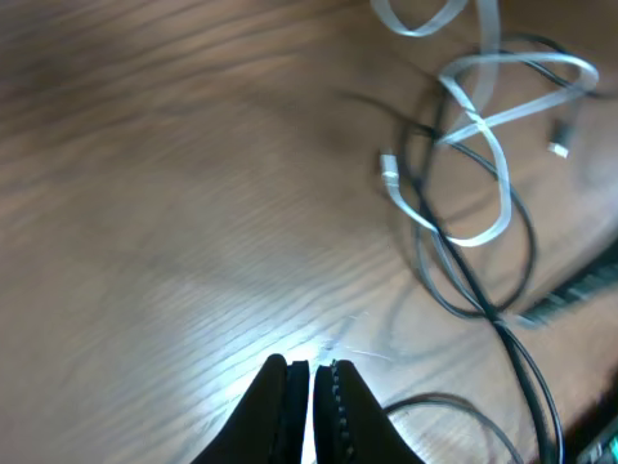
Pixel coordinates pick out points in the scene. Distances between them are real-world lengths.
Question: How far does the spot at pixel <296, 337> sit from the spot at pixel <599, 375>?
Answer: roughly 11.1 inches

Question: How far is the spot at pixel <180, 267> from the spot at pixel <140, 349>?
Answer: roughly 2.3 inches

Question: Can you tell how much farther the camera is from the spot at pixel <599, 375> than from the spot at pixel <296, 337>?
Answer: roughly 2.8 inches

